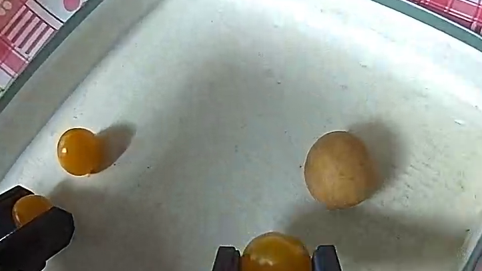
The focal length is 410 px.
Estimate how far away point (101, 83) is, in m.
0.21
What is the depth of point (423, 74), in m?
0.17
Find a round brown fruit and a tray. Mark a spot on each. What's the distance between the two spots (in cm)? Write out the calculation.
Round brown fruit: pixel (341, 172), depth ≈ 13.5 cm
Tray: pixel (215, 57), depth ≈ 19.6 cm
Gap across the image ≈ 7.4 cm
Depth gap = 19.6 − 13.5 = 6.1 cm
Straight-line distance = √(gap across the image² + depth gap²) = √(7.4² + 6.1²) = 9.6 cm
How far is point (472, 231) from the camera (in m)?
0.14
